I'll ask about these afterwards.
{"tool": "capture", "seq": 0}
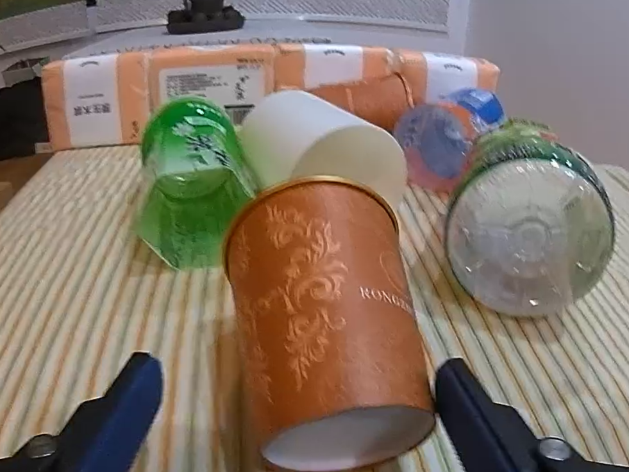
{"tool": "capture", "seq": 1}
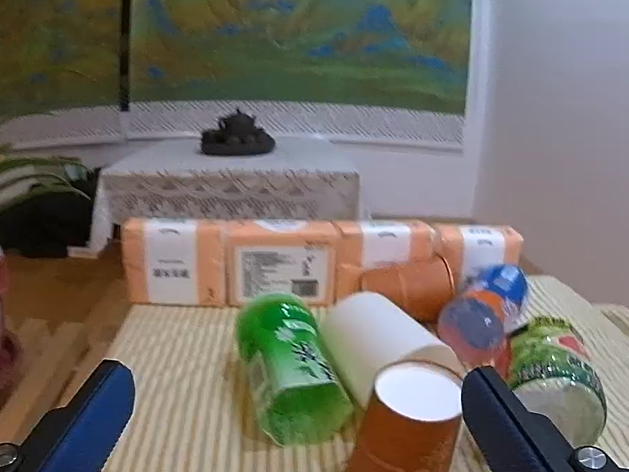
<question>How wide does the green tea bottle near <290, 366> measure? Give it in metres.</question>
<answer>0.06 m</answer>
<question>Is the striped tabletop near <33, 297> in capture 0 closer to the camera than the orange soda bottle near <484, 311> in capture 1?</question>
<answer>yes</answer>
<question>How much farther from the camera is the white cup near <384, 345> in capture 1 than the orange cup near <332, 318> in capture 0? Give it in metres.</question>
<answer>0.16 m</answer>
